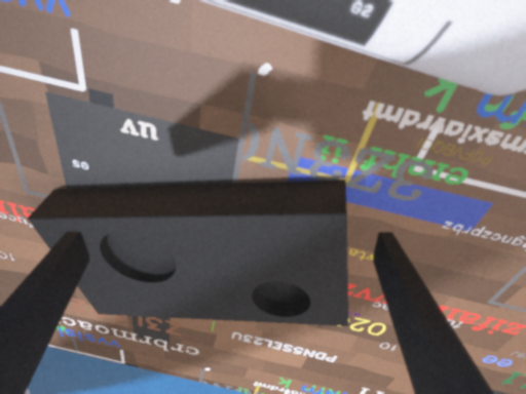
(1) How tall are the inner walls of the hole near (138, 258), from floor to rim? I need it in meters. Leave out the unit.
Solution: 0.005
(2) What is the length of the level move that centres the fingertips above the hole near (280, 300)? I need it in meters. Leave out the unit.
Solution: 0.063
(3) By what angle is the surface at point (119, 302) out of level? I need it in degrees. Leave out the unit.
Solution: 0
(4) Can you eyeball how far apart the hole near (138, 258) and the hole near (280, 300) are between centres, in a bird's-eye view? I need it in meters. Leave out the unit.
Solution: 0.070
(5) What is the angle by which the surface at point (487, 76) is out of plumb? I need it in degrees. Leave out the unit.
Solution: 43
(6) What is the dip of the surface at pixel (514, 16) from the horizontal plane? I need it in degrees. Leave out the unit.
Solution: 19
